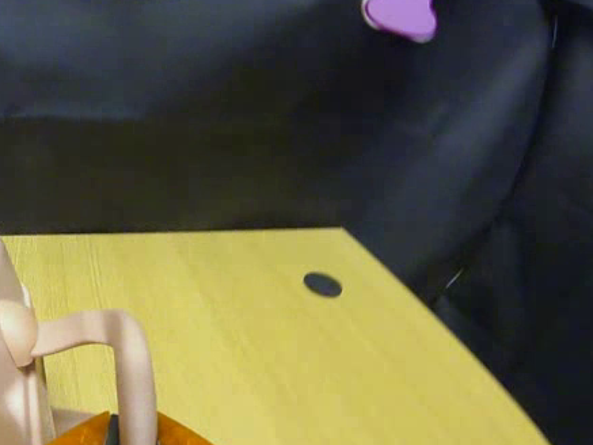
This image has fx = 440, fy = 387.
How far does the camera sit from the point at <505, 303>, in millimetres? About 735 millimetres.
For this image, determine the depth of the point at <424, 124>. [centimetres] About 59.7 centimetres.
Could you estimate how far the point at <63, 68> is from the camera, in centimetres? About 33.0 centimetres.
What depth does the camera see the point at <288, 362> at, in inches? About 16.0 inches.
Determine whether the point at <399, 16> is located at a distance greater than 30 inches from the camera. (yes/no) No.
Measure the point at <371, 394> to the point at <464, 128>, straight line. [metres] About 0.468 metres.
